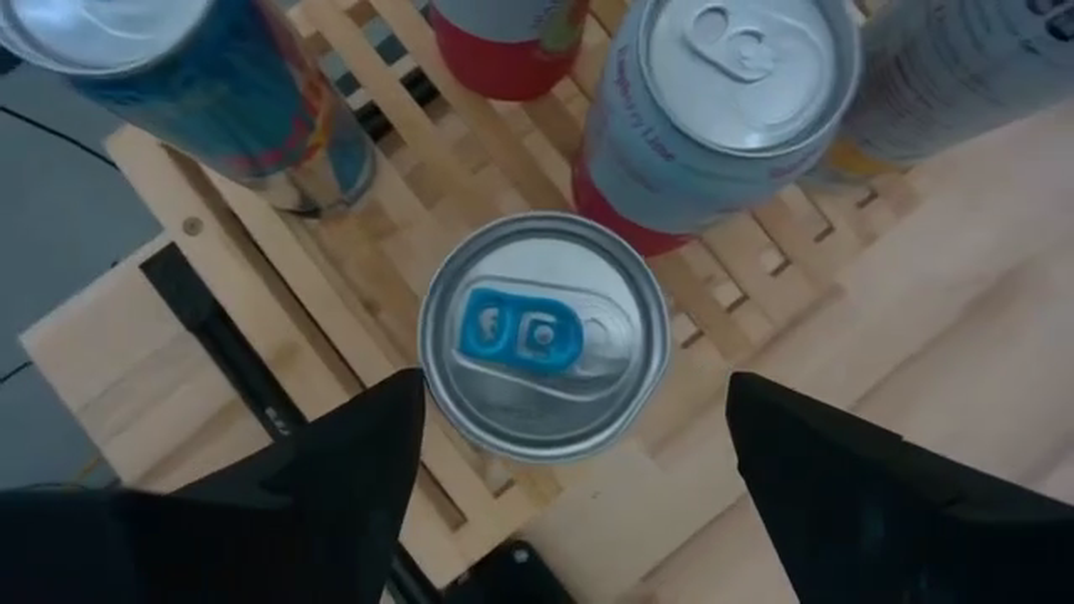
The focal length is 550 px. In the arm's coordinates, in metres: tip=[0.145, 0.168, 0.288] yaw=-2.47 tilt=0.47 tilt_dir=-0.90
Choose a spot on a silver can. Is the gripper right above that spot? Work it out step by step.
Silver can: at (542, 333)
Going straight down, the gripper lands at: (590, 402)
Offset right in the image: about -0.009 m
Offset up in the image: about 0.014 m
Image right, in the arm's axes = (cos(yaw), sin(yaw)) = (cos(-2.47), sin(-2.47)) = (-0.783, -0.622)
Image up, in the arm's axes = (-sin(yaw), cos(yaw)) = (0.622, -0.783)
Move = offset right * image right + offset up * image up = -0.009 * (-0.783, -0.622) + 0.014 * (0.622, -0.783) = (0.016, -0.005) m
New position = tip + move = (0.145, 0.168) + (0.016, -0.005) = (0.161, 0.163) m
Distance to move = sqrt(0.016^2 + (-0.005)^2) = 0.017 m
Lined up (within 0.02 m)? 0.017 < 0.02, so yes
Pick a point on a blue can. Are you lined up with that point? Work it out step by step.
Blue can: at (195, 66)
Going straight down, the gripper lands at: (590, 402)
Offset right in the image: about -0.088 m
Offset up in the image: about 0.075 m
Image right, in the arm's axes = (cos(yaw), sin(yaw)) = (cos(-2.47), sin(-2.47)) = (-0.783, -0.622)
Image up, in the arm's axes = (-sin(yaw), cos(yaw)) = (0.622, -0.783)
Move = offset right * image right + offset up * image up = -0.088 * (-0.783, -0.622) + 0.075 * (0.622, -0.783) = (0.116, -0.004) m
New position = tip + move = (0.145, 0.168) + (0.116, -0.004) = (0.261, 0.164) m
Distance to move = sqrt(0.116^2 + (-0.004)^2) = 0.116 m
Lined up (within 0.02 m)? 0.116 >= 0.02, so no
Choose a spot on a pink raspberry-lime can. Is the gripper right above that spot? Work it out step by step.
Pink raspberry-lime can: at (729, 81)
Going straight down, the gripper lands at: (590, 402)
Offset right in the image: about 0.037 m
Offset up in the image: about 0.078 m
Image right, in the arm's axes = (cos(yaw), sin(yaw)) = (cos(-2.47), sin(-2.47)) = (-0.783, -0.622)
Image up, in the arm's axes = (-sin(yaw), cos(yaw)) = (0.622, -0.783)
Move = offset right * image right + offset up * image up = 0.037 * (-0.783, -0.622) + 0.078 * (0.622, -0.783) = (0.020, -0.084) m
New position = tip + move = (0.145, 0.168) + (0.020, -0.084) = (0.165, 0.084) m
Distance to move = sqrt(0.020^2 + (-0.084)^2) = 0.086 m
Lined up (within 0.02 m)? 0.086 >= 0.02, so no
